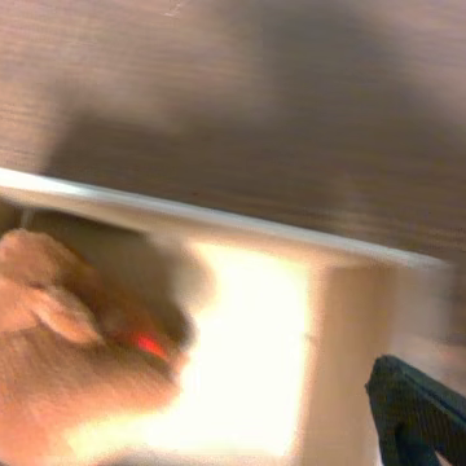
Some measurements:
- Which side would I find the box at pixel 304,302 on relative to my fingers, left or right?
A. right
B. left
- A.
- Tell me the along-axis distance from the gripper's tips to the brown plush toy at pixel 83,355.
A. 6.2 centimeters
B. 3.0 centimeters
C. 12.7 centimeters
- A.
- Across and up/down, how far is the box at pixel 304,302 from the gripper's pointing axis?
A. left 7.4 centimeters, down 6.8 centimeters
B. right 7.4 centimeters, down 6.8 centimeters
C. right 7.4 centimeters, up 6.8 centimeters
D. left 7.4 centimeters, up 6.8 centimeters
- B.
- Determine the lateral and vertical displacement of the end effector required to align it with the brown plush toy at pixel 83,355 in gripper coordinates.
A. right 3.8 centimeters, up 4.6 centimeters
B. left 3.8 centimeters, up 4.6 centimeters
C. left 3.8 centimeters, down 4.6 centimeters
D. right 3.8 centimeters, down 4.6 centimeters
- C.
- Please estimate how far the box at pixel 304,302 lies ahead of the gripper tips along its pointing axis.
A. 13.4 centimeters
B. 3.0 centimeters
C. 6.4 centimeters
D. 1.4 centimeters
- A.
